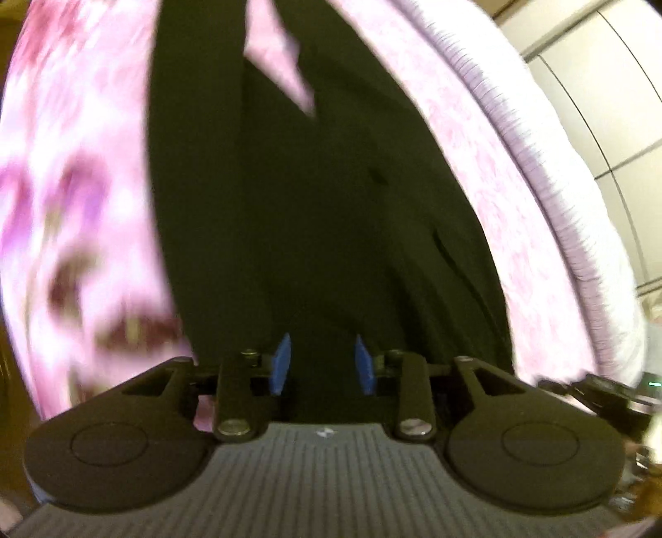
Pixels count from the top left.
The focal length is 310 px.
Looking at this photo, what's the depth of the pale ribbed cover near (x=550, y=166)?
59cm.
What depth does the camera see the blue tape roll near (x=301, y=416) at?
I can't find the blue tape roll in this picture.
